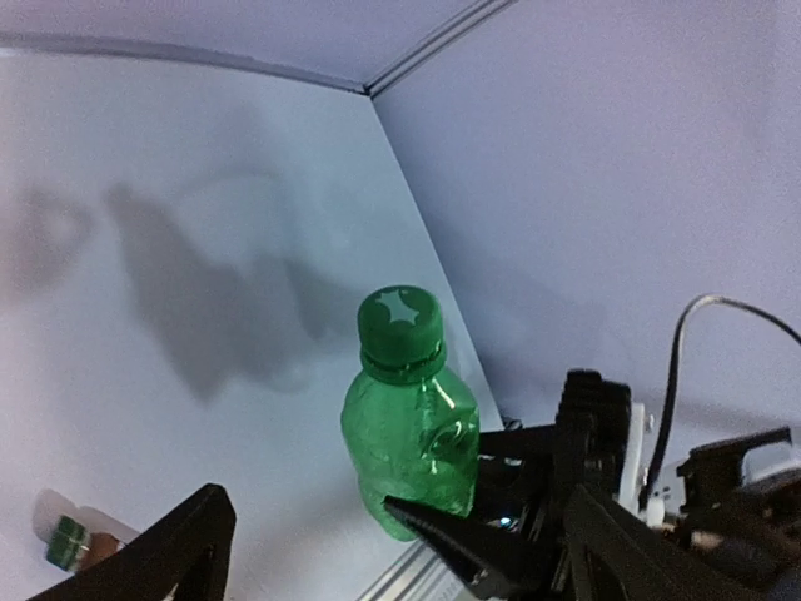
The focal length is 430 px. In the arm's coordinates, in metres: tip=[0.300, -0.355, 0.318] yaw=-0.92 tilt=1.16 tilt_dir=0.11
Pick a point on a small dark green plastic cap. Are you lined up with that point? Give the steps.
Small dark green plastic cap: pixel (402, 332)
Spot straight below the gripper: (104, 469)
Error right in the picture ≈ 0.022 m
Error up in the picture ≈ 0.059 m
Picture right, in the arm's axes = (cos(yaw), sin(yaw)) = (cos(-0.92), sin(-0.92)) = (0.606, -0.796)
Picture up, in the arm's axes = (-sin(yaw), cos(yaw)) = (0.796, 0.606)
Move = error right * picture right + error up * picture up = 0.022 * (0.606, -0.796) + 0.059 * (0.796, 0.606) = (0.060, 0.018) m
Goal = tip + move = (0.300, -0.355) + (0.060, 0.018) = (0.360, -0.337) m
Length of the move = sqrt(0.060^2 + 0.018^2) = 0.063 m
Lined up (within 0.02 m)? 0.063 >= 0.02, so no
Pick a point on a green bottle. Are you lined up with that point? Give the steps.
Green bottle: pixel (409, 413)
Spot straight below the gripper: (104, 469)
Error right in the picture ≈ 0.044 m
Error up in the picture ≈ 0.037 m
Picture right, in the arm's axes = (cos(yaw), sin(yaw)) = (cos(-0.92), sin(-0.92)) = (0.606, -0.796)
Picture up, in the arm's axes = (-sin(yaw), cos(yaw)) = (0.796, 0.606)
Move = error right * picture right + error up * picture up = 0.044 * (0.606, -0.796) + 0.037 * (0.796, 0.606) = (0.056, -0.013) m
Goal = tip + move = (0.300, -0.355) + (0.056, -0.013) = (0.356, -0.368) m
Length of the move = sqrt(0.056^2 + (-0.013)^2) = 0.057 m
Lined up (within 0.02 m)? 0.057 >= 0.02, so no
